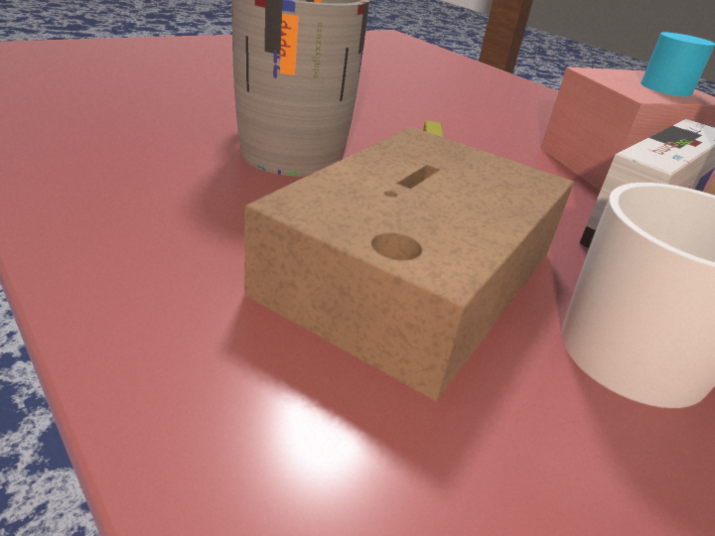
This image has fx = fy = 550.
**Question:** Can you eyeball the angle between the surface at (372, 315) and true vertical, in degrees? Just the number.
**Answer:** 0

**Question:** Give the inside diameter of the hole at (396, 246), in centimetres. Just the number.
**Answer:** 1.9

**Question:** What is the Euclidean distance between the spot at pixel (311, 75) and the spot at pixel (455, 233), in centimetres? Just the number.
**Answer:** 14.3

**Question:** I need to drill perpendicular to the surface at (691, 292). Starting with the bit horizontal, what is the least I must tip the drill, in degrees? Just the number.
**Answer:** 2

